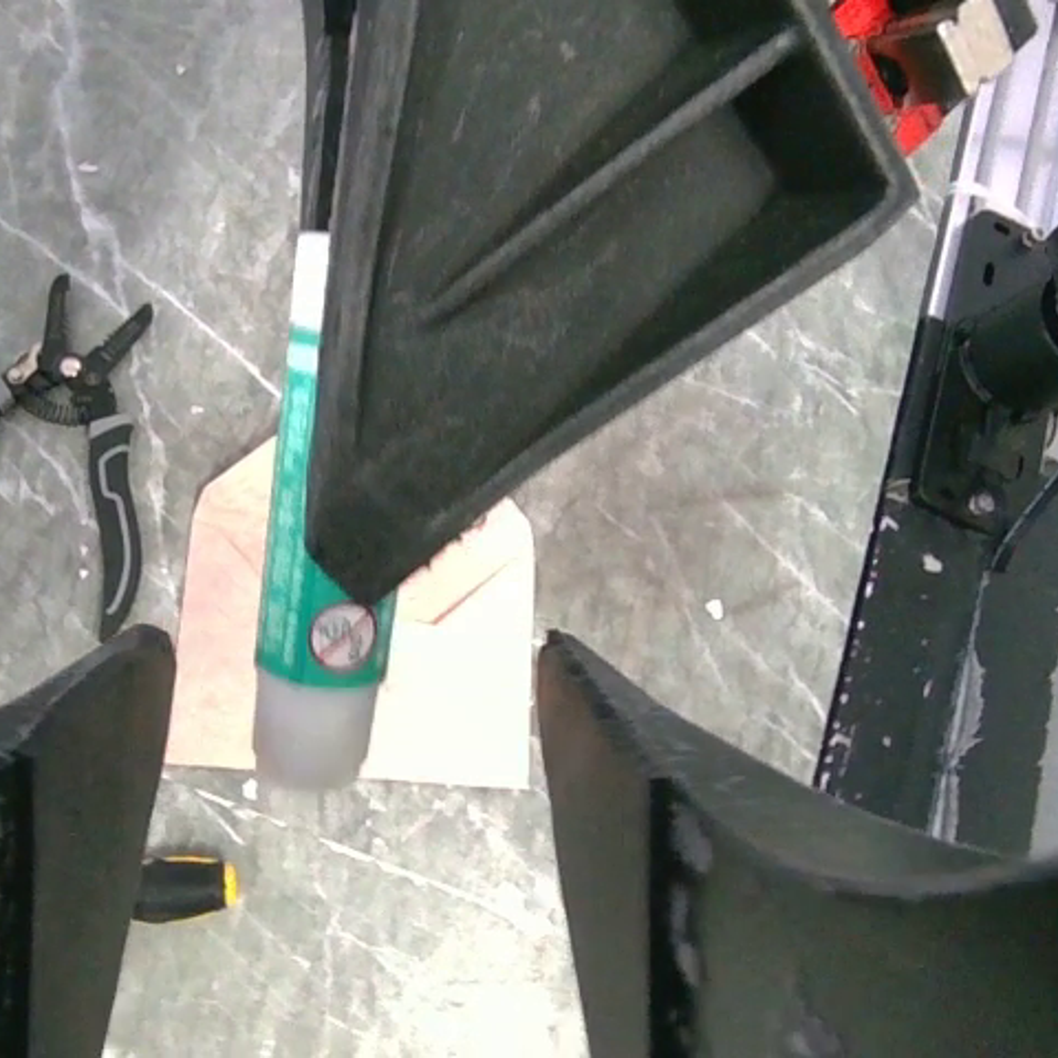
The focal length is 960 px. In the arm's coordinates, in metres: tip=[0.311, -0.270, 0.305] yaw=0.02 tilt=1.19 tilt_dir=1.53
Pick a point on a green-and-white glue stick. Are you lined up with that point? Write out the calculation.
Green-and-white glue stick: pixel (320, 633)
Where the gripper would land if lowered vertically: (353, 646)
Gap right in the picture ≈ -0.006 m
Gap up in the picture ≈ -0.002 m
Picture right, in the arm's axes = (cos(yaw), sin(yaw)) = (cos(0.02), sin(0.02)) = (1.000, 0.020)
Picture up, in the arm's axes = (-sin(yaw), cos(yaw)) = (-0.020, 1.000)
Move = gap right * picture right + gap up * picture up = -0.006 * (1.000, 0.020) + (-0.002) * (-0.020, 1.000) = (-0.006, -0.002) m
New position = tip + move = (0.311, -0.270) + (-0.006, -0.002) = (0.305, -0.272) m
Length of the move = sqrt((-0.006)^2 + (-0.002)^2) = 0.006 m
Lined up (within 0.02 m)? 0.006 < 0.02, so yes
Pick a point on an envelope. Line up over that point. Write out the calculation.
Envelope: pixel (450, 737)
Where the gripper would land if lowered vertically: (353, 646)
Gap right in the picture ≈ 0.081 m
Gap up in the picture ≈ 0.013 m (as if seen from straight overhead; perspective puts the point's pixel below the landing spot)
Picture right, in the arm's axes = (cos(yaw), sin(yaw)) = (cos(0.02), sin(0.02)) = (1.000, 0.020)
Picture up, in the arm's axes = (-sin(yaw), cos(yaw)) = (-0.020, 1.000)
Move = gap right * picture right + gap up * picture up = 0.081 * (1.000, 0.020) + 0.013 * (-0.020, 1.000) = (0.081, 0.015) m
New position = tip + move = (0.311, -0.270) + (0.081, 0.015) = (0.392, -0.255) m
Length of the move = sqrt(0.081^2 + 0.015^2) = 0.082 m
Lined up before moving (within 0.02 m)? 0.082 >= 0.02, so no
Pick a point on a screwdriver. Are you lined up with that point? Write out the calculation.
Screwdriver: pixel (190, 882)
Where the gripper would land if lowered vertically: (353, 646)
Gap right in the picture ≈ -0.031 m
Gap up in the picture ≈ -0.050 m
Picture right, in the arm's axes = (cos(yaw), sin(yaw)) = (cos(0.02), sin(0.02)) = (1.000, 0.020)
Picture up, in the arm's axes = (-sin(yaw), cos(yaw)) = (-0.020, 1.000)
Move = gap right * picture right + gap up * picture up = -0.031 * (1.000, 0.020) + (-0.050) * (-0.020, 1.000) = (-0.030, -0.051) m
New position = tip + move = (0.311, -0.270) + (-0.030, -0.051) = (0.281, -0.321) m
Length of the move = sqrt((-0.030)^2 + (-0.051)^2) = 0.059 m
Lined up (within 0.02 m)? 0.059 >= 0.02, so no
